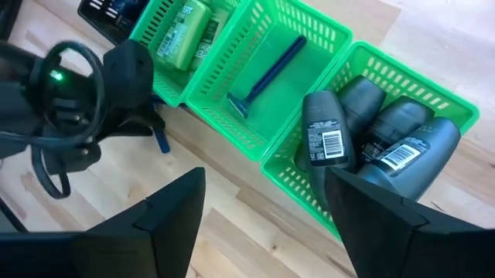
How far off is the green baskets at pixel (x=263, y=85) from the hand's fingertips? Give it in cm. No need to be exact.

~21 centimetres

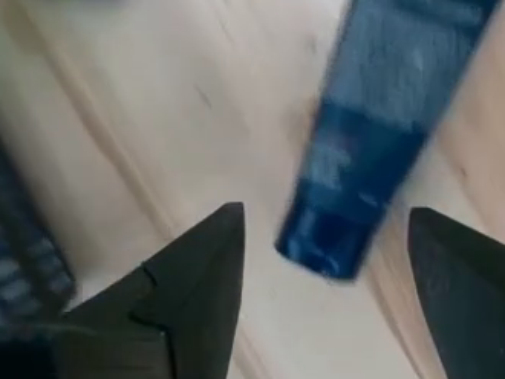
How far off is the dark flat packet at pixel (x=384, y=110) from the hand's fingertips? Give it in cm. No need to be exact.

~5 centimetres

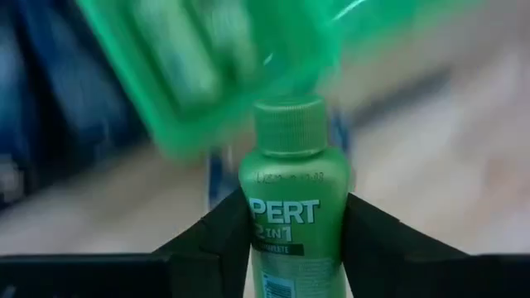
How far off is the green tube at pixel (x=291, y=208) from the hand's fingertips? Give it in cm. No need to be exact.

~3 centimetres

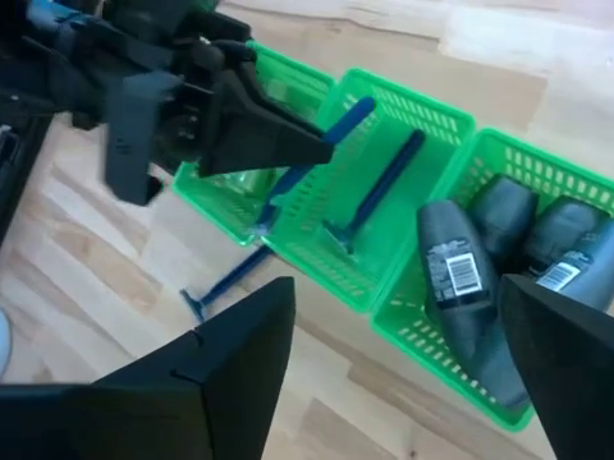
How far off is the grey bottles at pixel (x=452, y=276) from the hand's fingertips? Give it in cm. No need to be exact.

~14 centimetres

